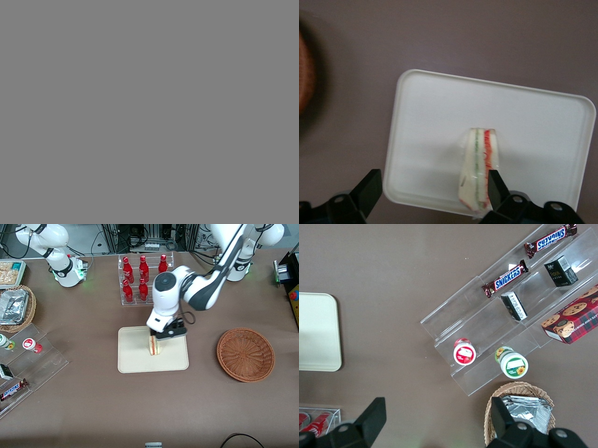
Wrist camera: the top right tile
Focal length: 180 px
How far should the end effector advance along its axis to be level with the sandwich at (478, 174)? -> 180 millimeters
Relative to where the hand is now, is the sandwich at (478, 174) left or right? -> right
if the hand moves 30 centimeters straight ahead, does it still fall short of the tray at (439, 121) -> nope
